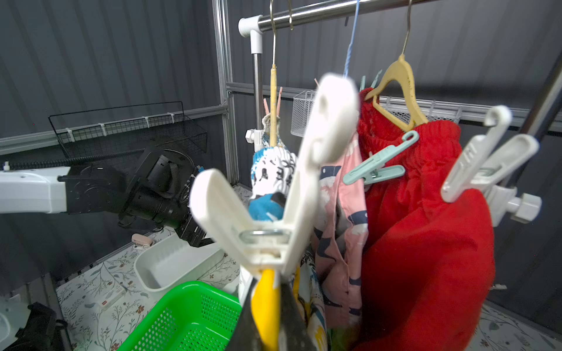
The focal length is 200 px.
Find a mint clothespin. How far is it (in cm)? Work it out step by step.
Location: (371, 170)
Opposite edges: (377, 152), (394, 178)
Span in pixels = √((394 − 377)² + (178 − 152)²) = 31 px
Real span ≈ 3.4 cm
Distance = focal length × real span ÷ span in pixels = 200 × 3.4 ÷ 31 = 21.9 cm
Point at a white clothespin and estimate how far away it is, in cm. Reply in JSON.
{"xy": [479, 170], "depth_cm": 13.9}
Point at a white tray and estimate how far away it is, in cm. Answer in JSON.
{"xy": [172, 263], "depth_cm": 62.0}
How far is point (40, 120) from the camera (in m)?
0.504
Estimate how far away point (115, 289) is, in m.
0.546
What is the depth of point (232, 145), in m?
1.006
